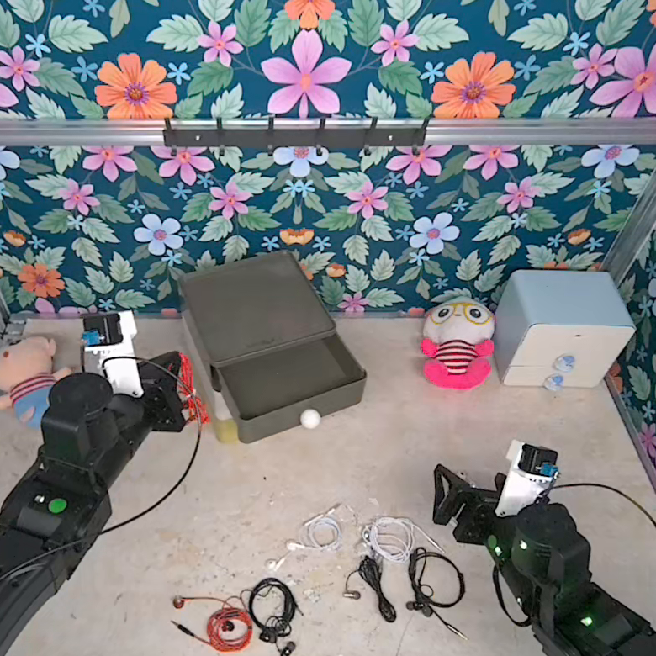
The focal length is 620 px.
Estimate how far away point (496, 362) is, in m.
1.144
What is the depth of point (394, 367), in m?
1.153
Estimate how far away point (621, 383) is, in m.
1.166
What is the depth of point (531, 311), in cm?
102.3
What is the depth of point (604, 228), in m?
1.105
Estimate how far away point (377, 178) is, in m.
1.036
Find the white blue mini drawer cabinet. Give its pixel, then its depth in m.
(552, 330), 1.006 m
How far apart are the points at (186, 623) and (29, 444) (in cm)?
41.3
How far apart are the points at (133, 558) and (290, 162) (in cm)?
67.5
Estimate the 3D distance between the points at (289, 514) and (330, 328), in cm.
29.7
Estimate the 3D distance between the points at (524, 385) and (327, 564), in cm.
49.6
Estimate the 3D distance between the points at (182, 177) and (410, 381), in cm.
54.4
